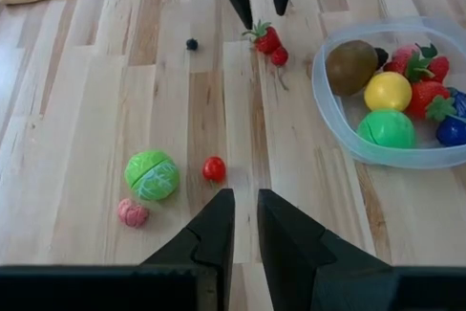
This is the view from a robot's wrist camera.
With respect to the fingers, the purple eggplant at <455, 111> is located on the right.
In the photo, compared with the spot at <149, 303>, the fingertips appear higher.
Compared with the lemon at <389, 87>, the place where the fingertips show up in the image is lower.
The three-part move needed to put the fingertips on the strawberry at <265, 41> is 2 inches right, 2 inches up and 12 inches forward.
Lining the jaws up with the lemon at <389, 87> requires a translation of 6 inches right and 0 inches up.
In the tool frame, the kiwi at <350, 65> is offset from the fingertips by 5 inches right, 1 inch up and 9 inches forward.
